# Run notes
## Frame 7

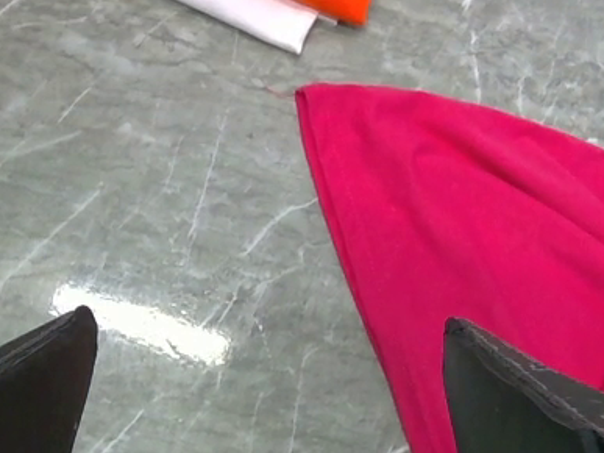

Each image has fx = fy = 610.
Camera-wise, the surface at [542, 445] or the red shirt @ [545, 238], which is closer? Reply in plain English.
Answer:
Between the surface at [542, 445] and the red shirt @ [545, 238], the one more in the foreground is the surface at [542, 445].
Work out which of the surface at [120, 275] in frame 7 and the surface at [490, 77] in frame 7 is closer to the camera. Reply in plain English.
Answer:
For the surface at [120, 275] in frame 7 versus the surface at [490, 77] in frame 7, closer to the camera is the surface at [120, 275] in frame 7.
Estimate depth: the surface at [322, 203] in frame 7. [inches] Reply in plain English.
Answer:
The surface at [322, 203] in frame 7 sits 15.2 inches from the camera.
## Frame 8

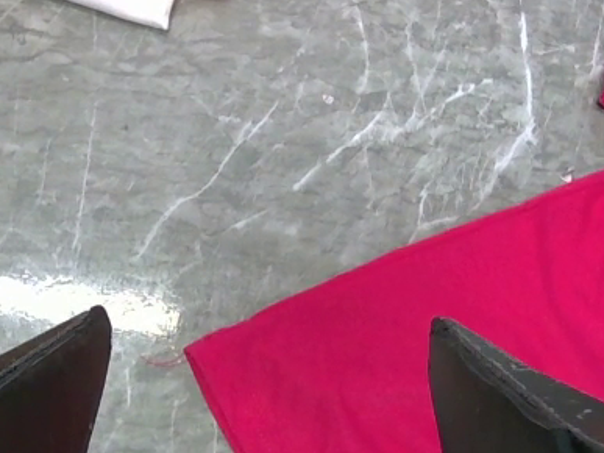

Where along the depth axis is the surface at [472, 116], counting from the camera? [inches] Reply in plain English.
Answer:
The depth of the surface at [472, 116] is 16.6 inches.
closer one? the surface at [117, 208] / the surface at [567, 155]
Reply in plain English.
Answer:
Between the surface at [117, 208] and the surface at [567, 155], the one more in the foreground is the surface at [117, 208].
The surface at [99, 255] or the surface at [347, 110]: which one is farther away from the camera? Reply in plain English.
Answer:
Between the surface at [99, 255] and the surface at [347, 110], the object deeper in the scene is the surface at [347, 110].
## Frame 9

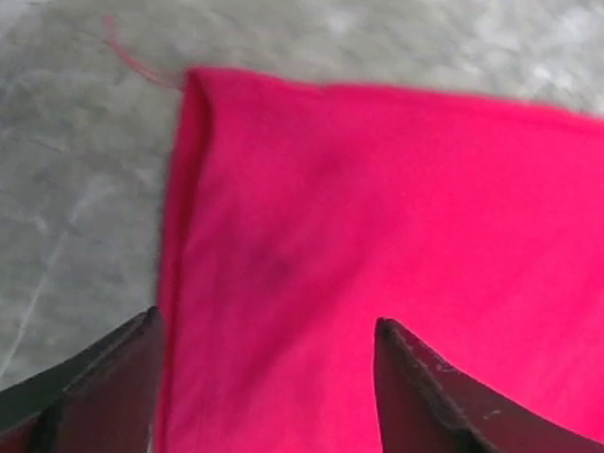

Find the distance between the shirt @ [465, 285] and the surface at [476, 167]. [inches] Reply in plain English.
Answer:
The straight-line distance between the shirt @ [465, 285] and the surface at [476, 167] is 2.0 inches.
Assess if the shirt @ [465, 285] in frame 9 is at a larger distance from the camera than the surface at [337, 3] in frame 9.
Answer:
Yes
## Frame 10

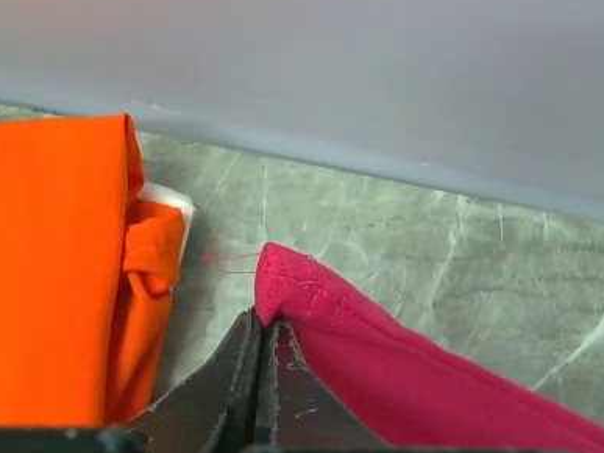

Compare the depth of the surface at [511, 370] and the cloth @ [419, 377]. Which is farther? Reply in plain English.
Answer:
Measured from the camera, the farther of the surface at [511, 370] and the cloth @ [419, 377] is the surface at [511, 370].
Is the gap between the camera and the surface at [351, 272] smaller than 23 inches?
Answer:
Yes
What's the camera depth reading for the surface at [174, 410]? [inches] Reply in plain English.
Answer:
In this image, the depth of the surface at [174, 410] is roughly 3.4 inches.
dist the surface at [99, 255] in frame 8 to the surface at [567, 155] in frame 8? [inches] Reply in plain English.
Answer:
The 3D distance between the surface at [99, 255] in frame 8 and the surface at [567, 155] in frame 8 comes to 12.6 inches.
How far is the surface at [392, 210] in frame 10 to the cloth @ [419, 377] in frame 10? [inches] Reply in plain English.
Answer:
The real-world distance between the surface at [392, 210] in frame 10 and the cloth @ [419, 377] in frame 10 is approximately 3.7 inches.
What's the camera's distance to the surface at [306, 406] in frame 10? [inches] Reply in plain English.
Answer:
Along the camera's viewing axis, the surface at [306, 406] in frame 10 is 3.4 inches out.
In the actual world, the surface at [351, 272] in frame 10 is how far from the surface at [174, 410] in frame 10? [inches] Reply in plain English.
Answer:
The distance from the surface at [351, 272] in frame 10 to the surface at [174, 410] in frame 10 is 6.6 inches.
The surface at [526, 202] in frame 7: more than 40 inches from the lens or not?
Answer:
No
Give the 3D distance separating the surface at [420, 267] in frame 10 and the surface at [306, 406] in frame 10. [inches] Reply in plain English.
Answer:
The segment joining the surface at [420, 267] in frame 10 and the surface at [306, 406] in frame 10 has a length of 6.6 inches.
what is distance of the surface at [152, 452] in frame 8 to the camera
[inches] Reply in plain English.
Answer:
The camera is separated from the surface at [152, 452] in frame 8 by 12.5 inches.
